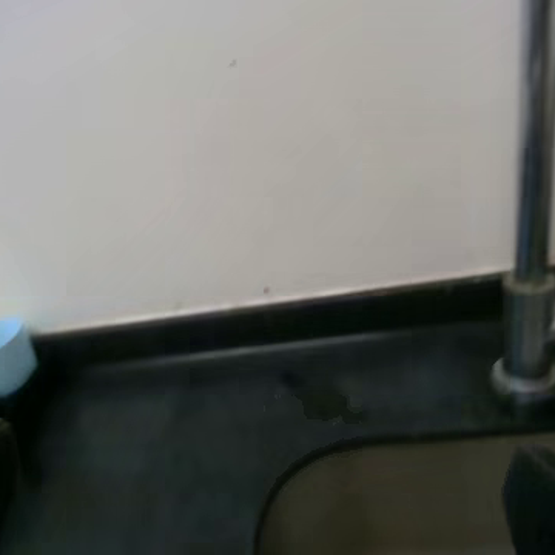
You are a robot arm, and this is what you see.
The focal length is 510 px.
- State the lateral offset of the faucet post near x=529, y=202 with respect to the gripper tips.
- Roughly 179 mm to the right for the faucet post near x=529, y=202.
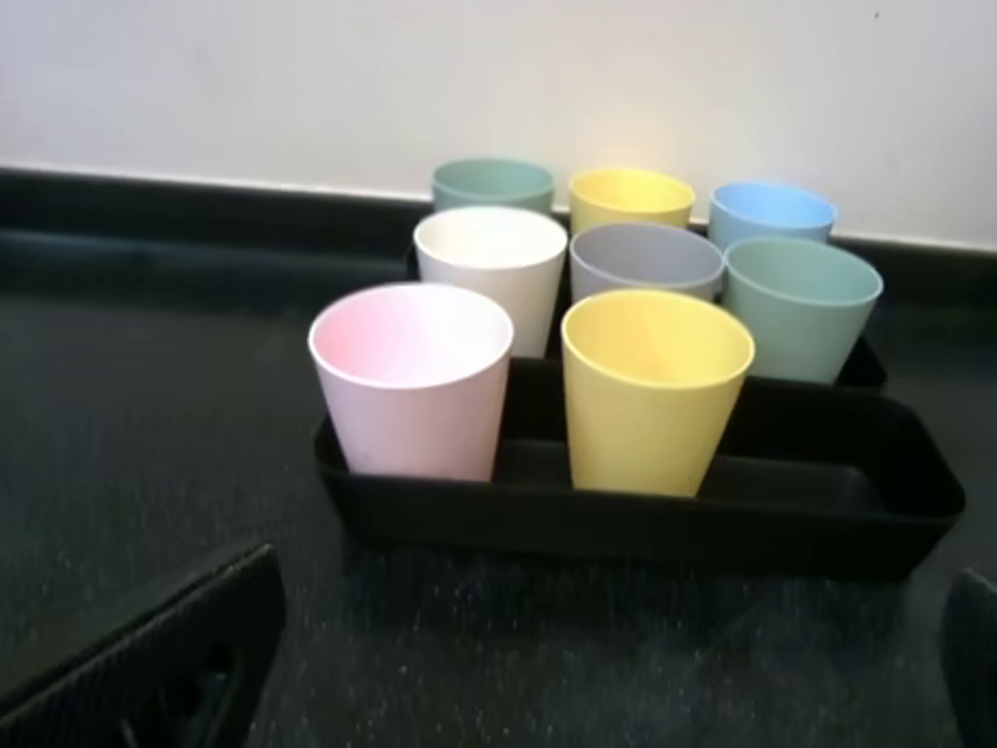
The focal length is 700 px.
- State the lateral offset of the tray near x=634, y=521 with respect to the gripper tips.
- Roughly 13 mm to the right for the tray near x=634, y=521.
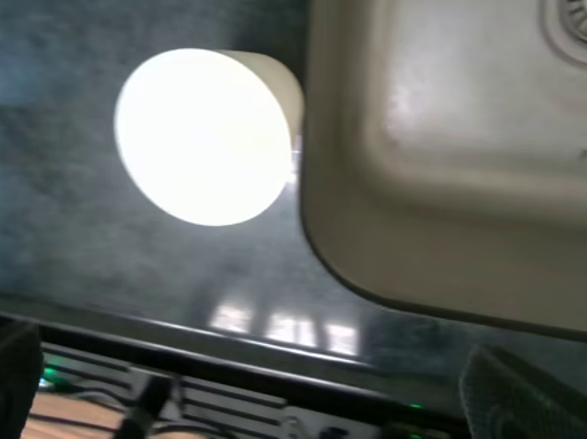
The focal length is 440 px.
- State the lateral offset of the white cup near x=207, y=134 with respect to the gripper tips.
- Roughly 20 mm to the left for the white cup near x=207, y=134.
